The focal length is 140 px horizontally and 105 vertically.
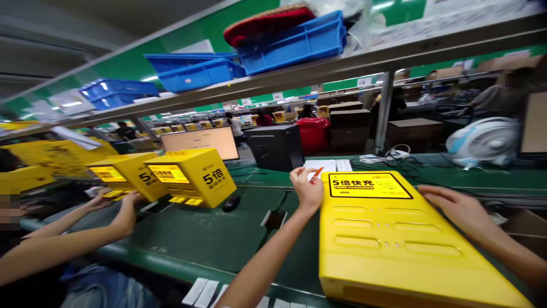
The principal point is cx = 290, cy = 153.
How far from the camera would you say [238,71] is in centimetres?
62.8

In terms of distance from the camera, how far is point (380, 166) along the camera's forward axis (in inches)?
30.98

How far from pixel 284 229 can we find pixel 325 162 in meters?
0.70

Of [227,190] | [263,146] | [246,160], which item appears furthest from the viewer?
[246,160]

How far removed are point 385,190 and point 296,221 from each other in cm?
24.8

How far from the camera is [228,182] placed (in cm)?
71.2

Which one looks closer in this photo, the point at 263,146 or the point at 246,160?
the point at 263,146

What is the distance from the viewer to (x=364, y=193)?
1.154 feet

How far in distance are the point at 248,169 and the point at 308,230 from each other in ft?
2.44

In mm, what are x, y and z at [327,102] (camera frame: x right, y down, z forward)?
(1028, -1895, 3848)

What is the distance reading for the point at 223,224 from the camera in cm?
52.2

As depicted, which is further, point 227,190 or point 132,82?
point 132,82

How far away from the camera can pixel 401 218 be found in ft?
0.88

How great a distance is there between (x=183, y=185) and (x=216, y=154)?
214 mm

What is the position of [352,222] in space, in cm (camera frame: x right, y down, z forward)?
(12.3, 18.5, 27.6)

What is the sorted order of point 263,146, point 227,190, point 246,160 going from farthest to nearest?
point 246,160
point 263,146
point 227,190

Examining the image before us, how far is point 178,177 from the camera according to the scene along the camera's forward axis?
1.873 ft

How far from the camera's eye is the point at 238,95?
110.9cm

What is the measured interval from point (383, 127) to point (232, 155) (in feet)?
3.35

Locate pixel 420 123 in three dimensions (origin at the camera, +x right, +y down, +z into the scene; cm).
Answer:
(193.7, -60.5, 205.4)

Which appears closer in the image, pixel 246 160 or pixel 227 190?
pixel 227 190

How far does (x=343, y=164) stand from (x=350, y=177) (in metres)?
0.42

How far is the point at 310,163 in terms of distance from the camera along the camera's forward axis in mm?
970
